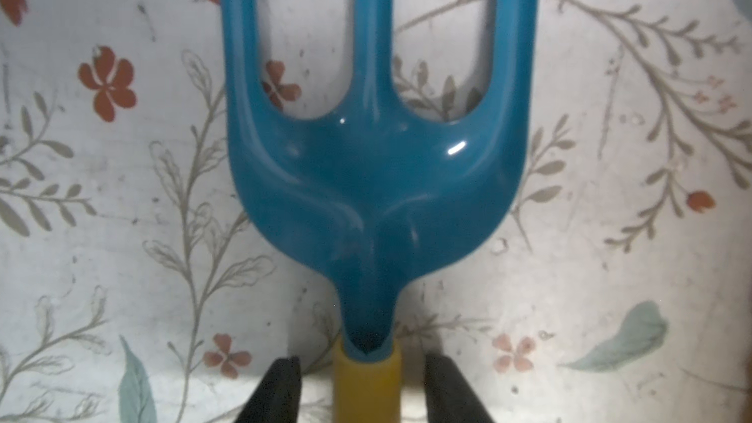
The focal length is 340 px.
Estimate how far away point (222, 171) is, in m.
0.090
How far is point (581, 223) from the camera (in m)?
0.085
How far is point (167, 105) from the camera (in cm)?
8.8
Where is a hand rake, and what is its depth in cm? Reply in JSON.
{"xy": [372, 173], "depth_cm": 8.1}
